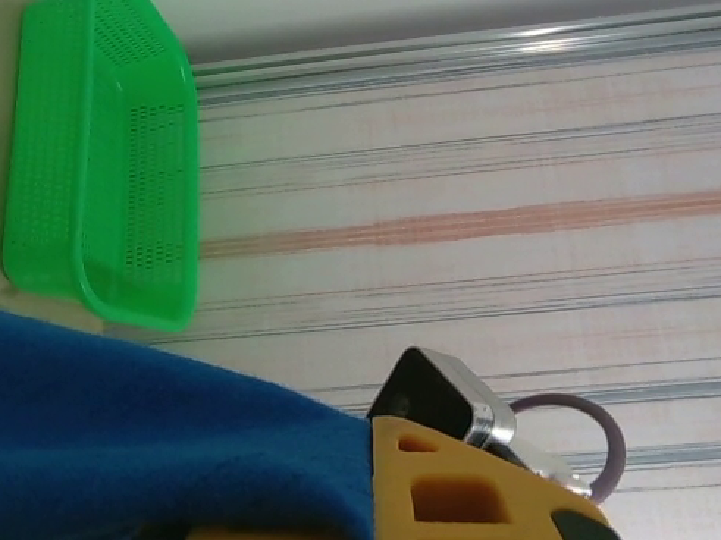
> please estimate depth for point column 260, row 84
About 0.815 m
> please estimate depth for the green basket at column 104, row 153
About 0.706 m
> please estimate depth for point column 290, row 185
About 0.781 m
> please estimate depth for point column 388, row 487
About 0.071 m
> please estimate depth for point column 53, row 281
About 0.503 m
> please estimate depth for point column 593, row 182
About 0.740 m
